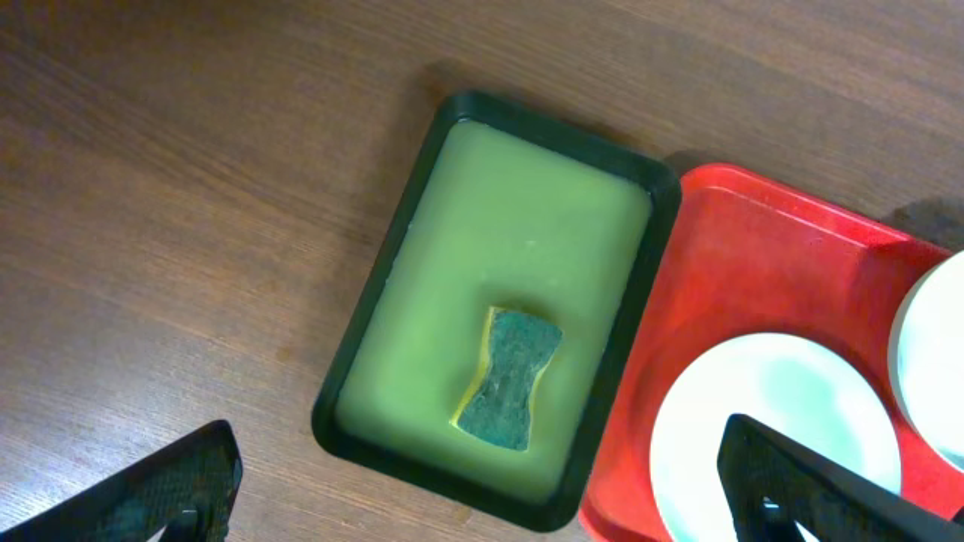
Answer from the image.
The sponge vs. the white plate at (768, 375): which is farther from the gripper fingertips?
the white plate
Does the straight-line distance between the gripper's fingertips and the dark green tray at (476, 106) exceed 0.5 m? True or false?
false
